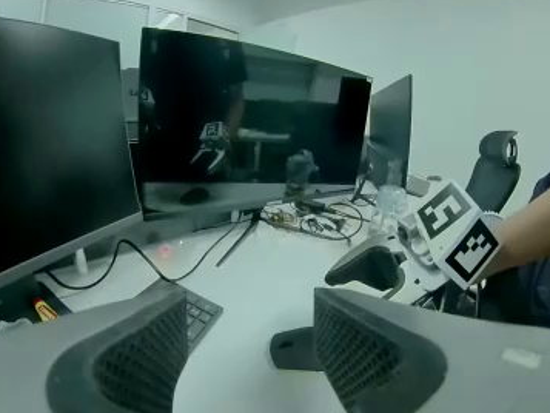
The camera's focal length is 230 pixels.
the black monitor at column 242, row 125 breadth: 36.3 cm
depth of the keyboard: 33.1 cm
